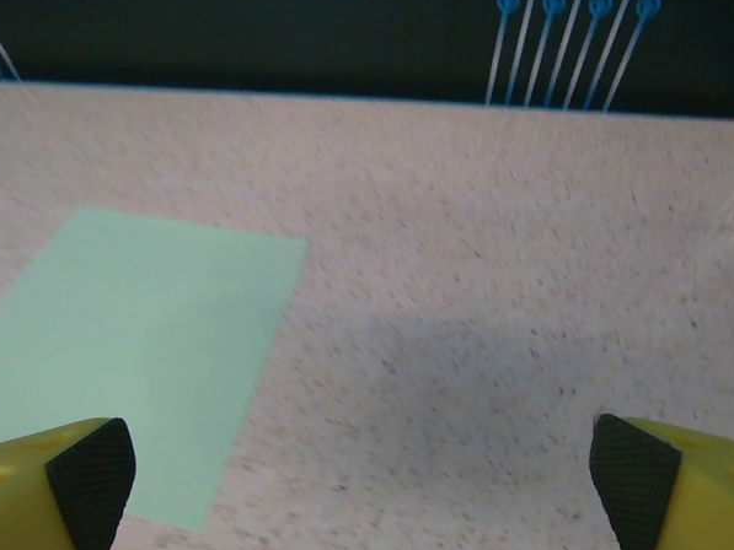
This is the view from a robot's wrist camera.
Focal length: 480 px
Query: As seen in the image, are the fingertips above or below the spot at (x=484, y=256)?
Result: below
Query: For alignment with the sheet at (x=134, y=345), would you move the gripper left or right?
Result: left
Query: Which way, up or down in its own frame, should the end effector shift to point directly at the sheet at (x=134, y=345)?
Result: down
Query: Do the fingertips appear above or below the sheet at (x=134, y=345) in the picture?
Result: below
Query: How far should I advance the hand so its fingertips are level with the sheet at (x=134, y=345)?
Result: 17.2 centimeters
